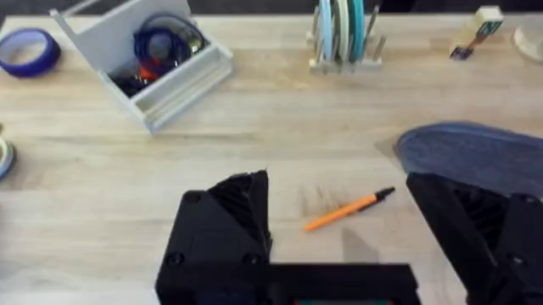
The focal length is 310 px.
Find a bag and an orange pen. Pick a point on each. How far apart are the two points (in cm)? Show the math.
Bag: pixel (475, 157), depth ≈ 40.3 cm
Orange pen: pixel (348, 208), depth ≈ 43.3 cm
Gap across the image ≈ 17.5 cm
Depth gap = 43.3 - 40.3 = 3.0 cm
Total distance = sqrt(gap across the image^2 + depth gap^2) = sqrt(17.5^2 + 3.0^2) = 17.8 cm
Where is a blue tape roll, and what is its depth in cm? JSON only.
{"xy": [25, 51], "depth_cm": 55.7}
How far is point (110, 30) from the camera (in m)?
0.452
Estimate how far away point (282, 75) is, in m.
0.546
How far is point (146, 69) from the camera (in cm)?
49.3
